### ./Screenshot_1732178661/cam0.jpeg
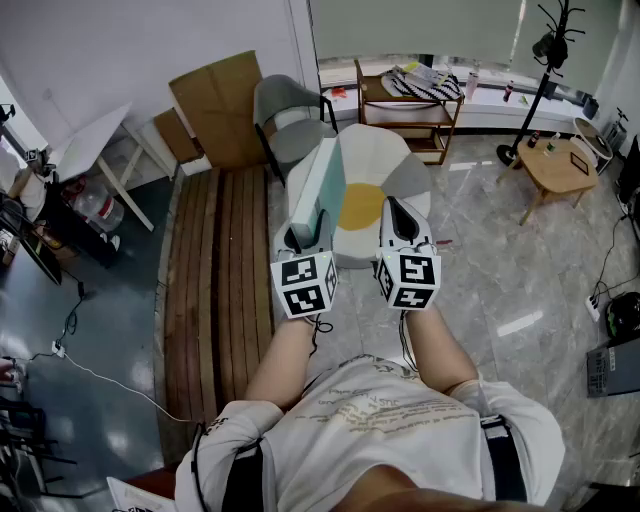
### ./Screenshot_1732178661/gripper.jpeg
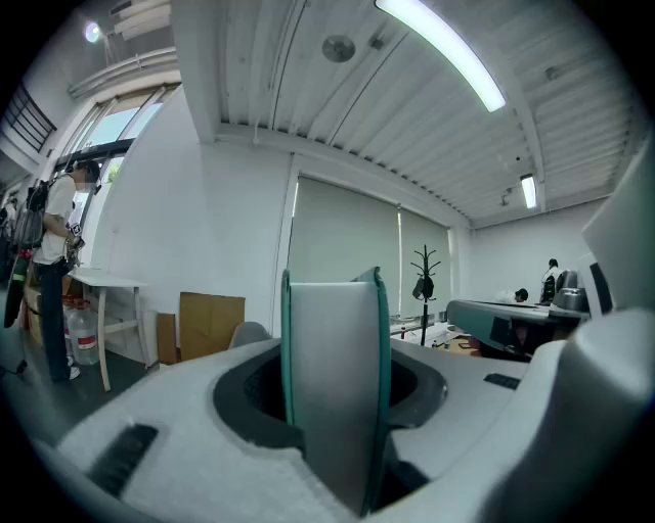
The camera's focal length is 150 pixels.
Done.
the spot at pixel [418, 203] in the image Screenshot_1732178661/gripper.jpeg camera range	252 cm
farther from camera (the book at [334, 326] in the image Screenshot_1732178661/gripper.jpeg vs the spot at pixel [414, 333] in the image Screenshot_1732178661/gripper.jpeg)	the spot at pixel [414, 333] in the image Screenshot_1732178661/gripper.jpeg
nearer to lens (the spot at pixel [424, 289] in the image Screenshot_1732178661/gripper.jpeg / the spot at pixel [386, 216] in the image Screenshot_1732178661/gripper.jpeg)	the spot at pixel [424, 289] in the image Screenshot_1732178661/gripper.jpeg
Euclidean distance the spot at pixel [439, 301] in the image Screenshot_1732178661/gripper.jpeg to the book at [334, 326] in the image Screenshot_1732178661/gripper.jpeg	359 cm
